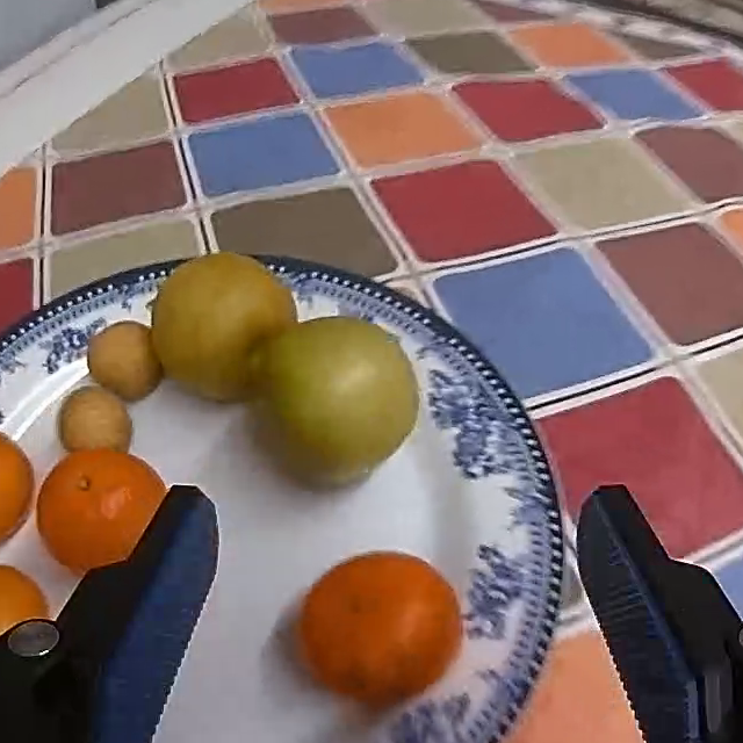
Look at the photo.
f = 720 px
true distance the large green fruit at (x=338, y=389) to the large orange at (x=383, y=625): 6.4 cm
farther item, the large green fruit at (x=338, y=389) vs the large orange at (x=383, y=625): The large green fruit
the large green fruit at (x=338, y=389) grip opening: 4.5 cm
